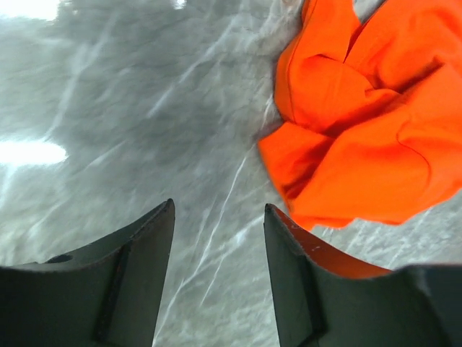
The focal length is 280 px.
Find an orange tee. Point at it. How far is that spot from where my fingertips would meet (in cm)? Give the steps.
Where the fingertips would meet: at (218, 209), depth: about 14.9 cm
Orange tee: at (366, 147), depth: about 20.1 cm
Forward = object depth - fingertip depth = 20.1 - 14.9 = 5.2 cm
Right of the fingertips: about 10.3 cm
Down from the fingertips: about -3.7 cm
Straight-line distance = sqrt(forward^2 + right^2 + down^2) = sqrt(5.2^2 + 10.3^2 + (-3.7)^2) = 12.1 cm
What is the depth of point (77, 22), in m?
0.14
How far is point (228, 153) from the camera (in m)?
0.21
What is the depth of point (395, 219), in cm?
25.5
